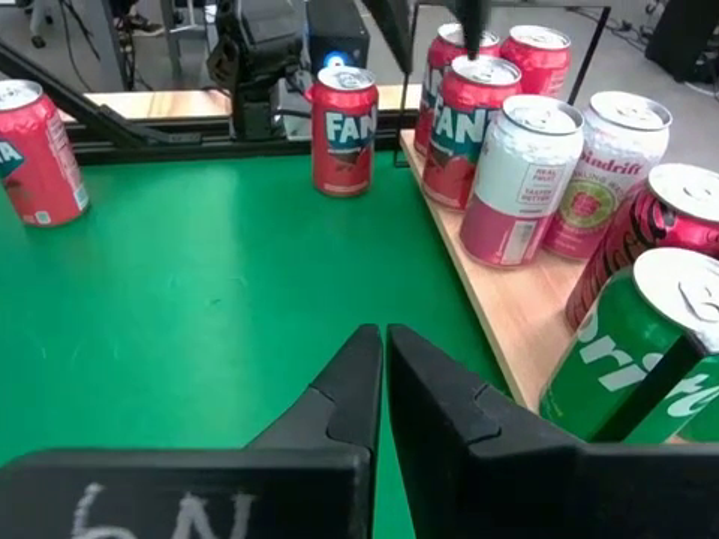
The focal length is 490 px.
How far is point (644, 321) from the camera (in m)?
0.21
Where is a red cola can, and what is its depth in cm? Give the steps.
Position in the image: (483, 81)
Opposite edges: (429, 195), (494, 56)
Size in pixels = sqrt((494 - 429)^2 + (195 - 56)^2) = 153 px
Actual size ≈ 12.5 cm
Distance = focal length * actual size / size in pixels = 490 * 12.5 / 153 = 40.0 cm
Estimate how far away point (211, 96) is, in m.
0.66
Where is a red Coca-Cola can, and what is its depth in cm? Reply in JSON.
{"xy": [685, 210], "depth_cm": 25.4}
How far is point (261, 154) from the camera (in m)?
0.57
